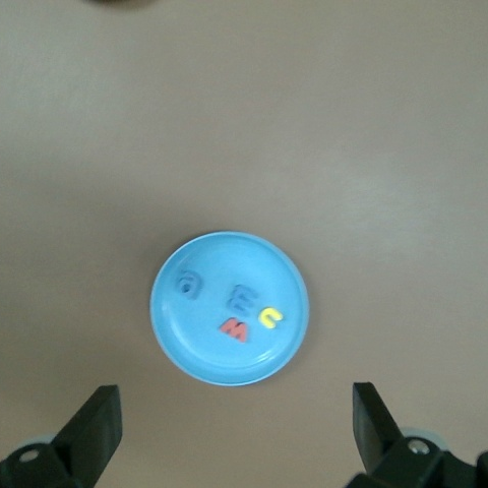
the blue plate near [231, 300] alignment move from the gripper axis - left: 2.8 centimetres / down: 5.1 centimetres
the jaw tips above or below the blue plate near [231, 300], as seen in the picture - below
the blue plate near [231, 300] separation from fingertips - 34.8 centimetres
